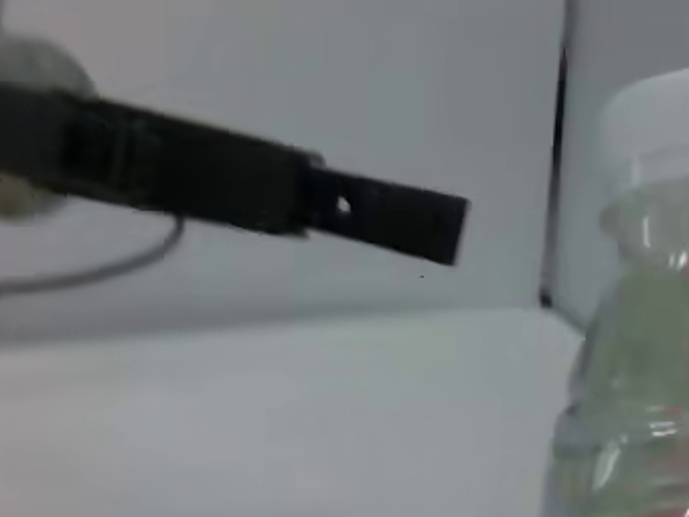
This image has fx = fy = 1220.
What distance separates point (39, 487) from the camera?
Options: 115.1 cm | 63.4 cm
63.4 cm

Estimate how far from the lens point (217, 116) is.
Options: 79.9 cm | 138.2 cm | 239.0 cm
79.9 cm

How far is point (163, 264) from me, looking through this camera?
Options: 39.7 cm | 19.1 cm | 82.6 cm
82.6 cm

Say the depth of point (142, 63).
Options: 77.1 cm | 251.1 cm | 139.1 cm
77.1 cm

